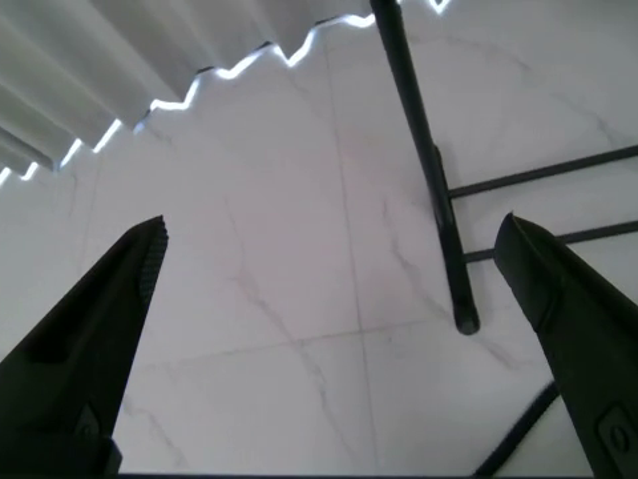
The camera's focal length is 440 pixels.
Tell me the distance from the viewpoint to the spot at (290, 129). 115.2cm
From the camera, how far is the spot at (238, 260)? 104.0cm
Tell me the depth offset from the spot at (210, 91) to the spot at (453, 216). -44.7cm
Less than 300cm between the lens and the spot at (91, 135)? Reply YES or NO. YES
